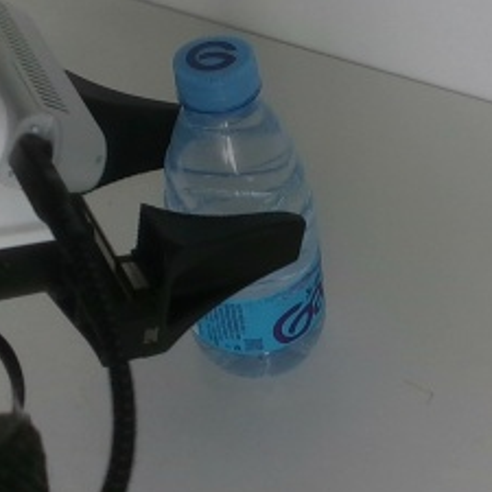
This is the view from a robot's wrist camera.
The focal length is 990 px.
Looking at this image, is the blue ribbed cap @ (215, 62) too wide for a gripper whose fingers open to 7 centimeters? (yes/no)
no
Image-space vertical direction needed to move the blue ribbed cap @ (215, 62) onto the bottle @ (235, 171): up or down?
down
